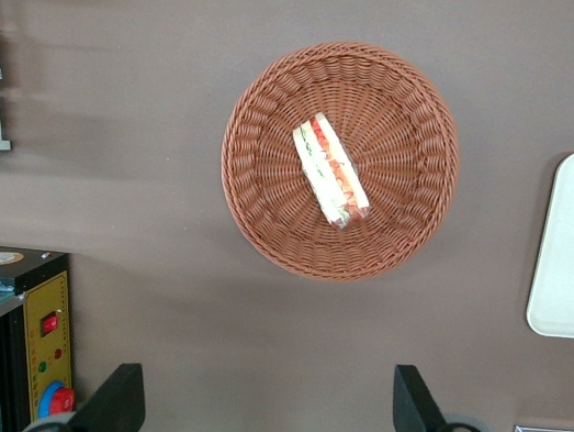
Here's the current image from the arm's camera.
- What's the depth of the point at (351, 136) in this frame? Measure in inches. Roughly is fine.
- 22 in
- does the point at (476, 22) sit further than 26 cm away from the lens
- yes
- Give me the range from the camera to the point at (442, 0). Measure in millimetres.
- 536 mm
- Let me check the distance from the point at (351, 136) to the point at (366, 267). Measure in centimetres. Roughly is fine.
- 17 cm
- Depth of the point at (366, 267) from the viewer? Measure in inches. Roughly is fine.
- 22 in
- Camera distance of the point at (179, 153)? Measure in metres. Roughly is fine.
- 0.59 m
